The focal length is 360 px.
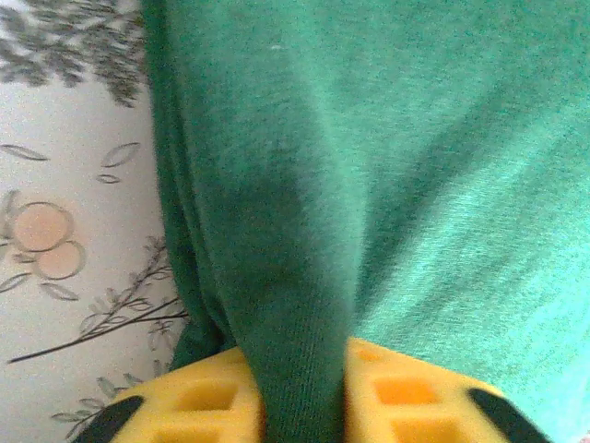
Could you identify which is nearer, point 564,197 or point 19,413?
point 19,413

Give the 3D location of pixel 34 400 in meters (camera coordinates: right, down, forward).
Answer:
(-0.052, 0.035, 0.070)

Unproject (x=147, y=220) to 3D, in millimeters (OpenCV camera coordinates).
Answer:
(-36, 0, 86)

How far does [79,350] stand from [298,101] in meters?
0.075

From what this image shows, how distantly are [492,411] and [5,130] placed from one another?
9.7 centimetres

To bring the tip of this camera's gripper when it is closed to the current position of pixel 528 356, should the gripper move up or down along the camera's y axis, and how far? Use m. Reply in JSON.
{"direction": "down", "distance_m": 0.021}

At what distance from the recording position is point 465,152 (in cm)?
12.7

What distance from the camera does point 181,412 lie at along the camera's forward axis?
5.9 centimetres

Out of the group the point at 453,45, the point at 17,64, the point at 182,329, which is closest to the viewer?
the point at 17,64

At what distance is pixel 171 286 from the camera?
3.61 inches

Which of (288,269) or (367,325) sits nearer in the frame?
(288,269)

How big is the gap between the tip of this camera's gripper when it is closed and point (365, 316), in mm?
29

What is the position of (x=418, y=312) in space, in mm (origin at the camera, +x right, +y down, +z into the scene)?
(41, 31, 122)

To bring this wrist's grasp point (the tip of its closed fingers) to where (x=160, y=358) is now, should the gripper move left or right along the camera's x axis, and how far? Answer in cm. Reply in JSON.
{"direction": "left", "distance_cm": 3.7}

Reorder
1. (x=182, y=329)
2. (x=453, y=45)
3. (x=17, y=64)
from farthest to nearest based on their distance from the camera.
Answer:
(x=453, y=45) > (x=182, y=329) > (x=17, y=64)

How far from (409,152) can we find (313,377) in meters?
0.082

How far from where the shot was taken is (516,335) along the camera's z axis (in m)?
0.141

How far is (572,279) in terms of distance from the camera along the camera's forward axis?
14.7 centimetres

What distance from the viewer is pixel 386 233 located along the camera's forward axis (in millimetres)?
118

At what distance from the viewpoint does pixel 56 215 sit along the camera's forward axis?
7.1cm

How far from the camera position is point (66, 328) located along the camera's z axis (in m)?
0.073

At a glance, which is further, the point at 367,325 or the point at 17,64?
the point at 367,325

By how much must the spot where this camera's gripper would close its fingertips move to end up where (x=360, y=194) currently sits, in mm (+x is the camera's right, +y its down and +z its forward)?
(18, -43, 20)

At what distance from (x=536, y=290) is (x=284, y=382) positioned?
0.403 ft

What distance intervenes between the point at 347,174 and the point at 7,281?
0.085 m

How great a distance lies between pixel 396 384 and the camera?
70 mm

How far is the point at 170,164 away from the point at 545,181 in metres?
0.138
